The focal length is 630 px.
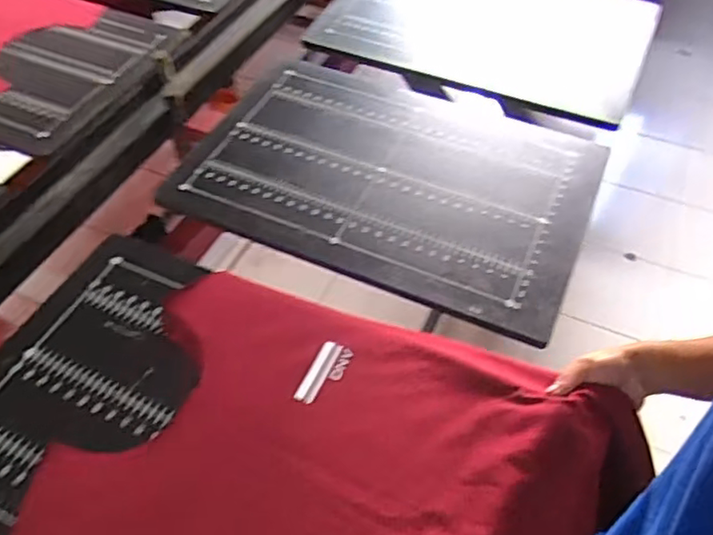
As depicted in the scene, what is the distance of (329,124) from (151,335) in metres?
0.471

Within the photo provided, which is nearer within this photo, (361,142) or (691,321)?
(361,142)

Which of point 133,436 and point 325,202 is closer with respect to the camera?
point 133,436

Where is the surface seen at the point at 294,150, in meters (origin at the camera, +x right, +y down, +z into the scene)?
(-0.100, -0.188, 1.025)

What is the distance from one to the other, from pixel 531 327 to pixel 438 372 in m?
0.146

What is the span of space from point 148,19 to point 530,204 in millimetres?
899

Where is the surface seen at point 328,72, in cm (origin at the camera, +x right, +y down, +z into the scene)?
(-5.2, -36.0, 117.1)

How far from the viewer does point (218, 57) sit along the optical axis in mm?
1171

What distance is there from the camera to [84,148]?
1.003 meters

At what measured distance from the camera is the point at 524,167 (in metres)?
0.997

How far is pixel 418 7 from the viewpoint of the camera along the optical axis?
1314mm

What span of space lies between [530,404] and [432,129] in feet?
1.689

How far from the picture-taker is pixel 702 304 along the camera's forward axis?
1.929 meters

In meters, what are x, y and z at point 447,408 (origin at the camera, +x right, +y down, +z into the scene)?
(0.103, 0.160, 0.718)

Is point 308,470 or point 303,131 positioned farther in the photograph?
point 303,131

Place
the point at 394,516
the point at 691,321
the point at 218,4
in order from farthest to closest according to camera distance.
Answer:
the point at 691,321 → the point at 218,4 → the point at 394,516

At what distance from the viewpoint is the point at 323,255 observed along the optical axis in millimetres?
880

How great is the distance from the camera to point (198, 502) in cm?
66.0

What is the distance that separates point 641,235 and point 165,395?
1.893 m

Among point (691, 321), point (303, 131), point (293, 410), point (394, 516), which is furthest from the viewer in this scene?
point (691, 321)

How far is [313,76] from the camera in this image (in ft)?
3.814

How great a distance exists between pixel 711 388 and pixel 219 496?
54.1cm

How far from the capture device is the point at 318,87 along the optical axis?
1.142 m
